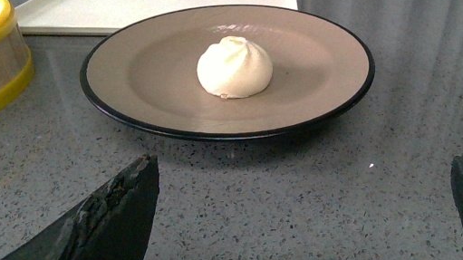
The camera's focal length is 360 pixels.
Q: If the image were cropped to keep only x >= width / 2, would the steamer basket near (4, 57) be cut out?
A: Yes
Q: Which side of centre, left or right, is the only one the steamer basket near (4, 57) is absent from?
A: Right
